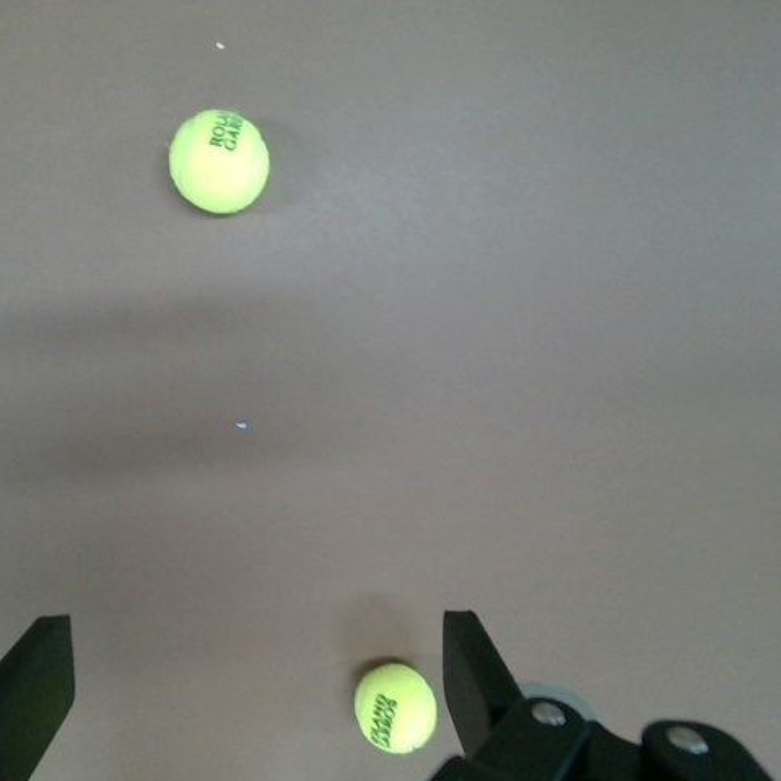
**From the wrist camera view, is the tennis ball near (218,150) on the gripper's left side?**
yes

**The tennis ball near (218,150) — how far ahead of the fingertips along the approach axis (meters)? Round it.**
0.27m

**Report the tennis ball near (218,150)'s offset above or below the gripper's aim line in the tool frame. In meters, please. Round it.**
up 0.19m

